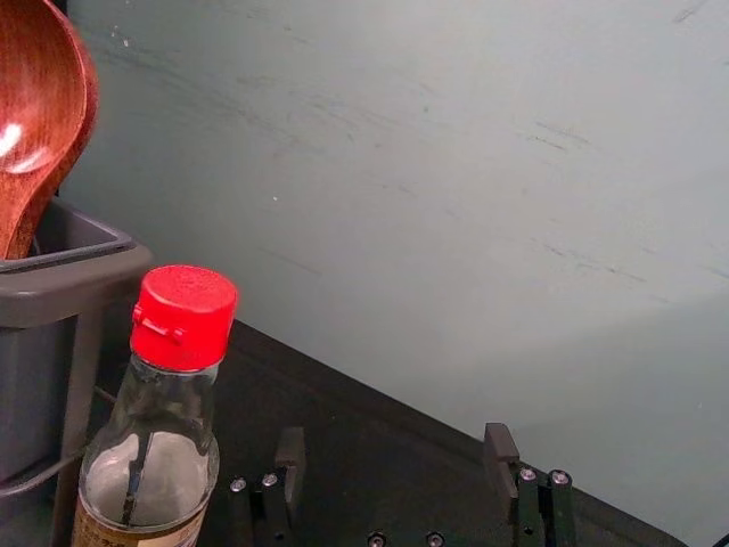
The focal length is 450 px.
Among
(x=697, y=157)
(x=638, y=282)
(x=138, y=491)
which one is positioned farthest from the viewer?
(x=638, y=282)

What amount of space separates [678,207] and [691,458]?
1.240 ft

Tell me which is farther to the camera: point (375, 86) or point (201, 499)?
point (375, 86)

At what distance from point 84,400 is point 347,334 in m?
0.59

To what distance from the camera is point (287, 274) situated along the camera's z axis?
0.76m

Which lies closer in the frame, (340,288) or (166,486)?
(166,486)

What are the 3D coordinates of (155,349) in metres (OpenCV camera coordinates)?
(-0.063, 0.023, 0.135)

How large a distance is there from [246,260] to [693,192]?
656mm

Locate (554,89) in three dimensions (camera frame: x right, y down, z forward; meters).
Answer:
(0.241, -0.234, 0.564)

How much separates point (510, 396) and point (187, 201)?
0.63 meters

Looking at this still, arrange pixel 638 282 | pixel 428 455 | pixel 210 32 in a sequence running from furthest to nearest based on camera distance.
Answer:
pixel 210 32 > pixel 638 282 > pixel 428 455

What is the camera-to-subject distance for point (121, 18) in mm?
702

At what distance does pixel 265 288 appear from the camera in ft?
2.55

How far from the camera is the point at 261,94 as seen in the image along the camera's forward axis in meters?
0.67

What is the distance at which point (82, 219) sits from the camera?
172mm

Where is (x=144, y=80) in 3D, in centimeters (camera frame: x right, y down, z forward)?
(-35.7, -31.6, 72.3)

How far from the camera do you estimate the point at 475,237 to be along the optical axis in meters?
0.65

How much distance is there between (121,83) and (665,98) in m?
0.80

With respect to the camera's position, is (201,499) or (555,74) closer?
(201,499)

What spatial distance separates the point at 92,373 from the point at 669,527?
34.19 inches

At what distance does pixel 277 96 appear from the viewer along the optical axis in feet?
2.19

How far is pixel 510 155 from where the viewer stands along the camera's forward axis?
23.69 inches

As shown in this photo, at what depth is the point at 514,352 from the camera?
685 mm
